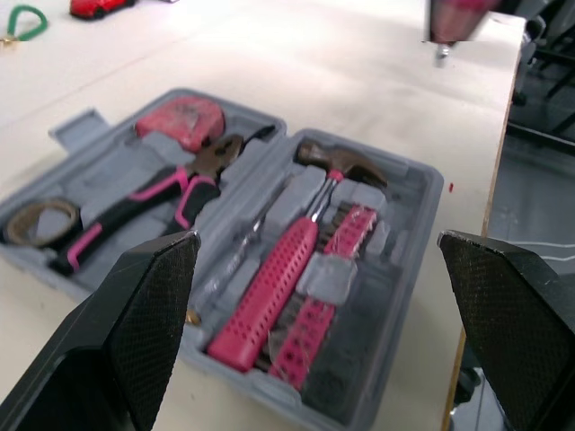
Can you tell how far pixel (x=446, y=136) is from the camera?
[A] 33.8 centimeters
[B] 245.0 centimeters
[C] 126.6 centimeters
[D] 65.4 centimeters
[A]
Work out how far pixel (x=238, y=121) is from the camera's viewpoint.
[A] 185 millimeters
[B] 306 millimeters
[B]
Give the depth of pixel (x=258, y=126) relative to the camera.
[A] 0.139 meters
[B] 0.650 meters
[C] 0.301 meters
[C]
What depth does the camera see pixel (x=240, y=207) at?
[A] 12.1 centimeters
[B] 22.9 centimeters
[B]
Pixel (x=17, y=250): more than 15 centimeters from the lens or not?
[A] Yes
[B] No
[A]
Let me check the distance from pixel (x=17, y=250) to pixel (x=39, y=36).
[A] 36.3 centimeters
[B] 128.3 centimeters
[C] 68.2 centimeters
[A]
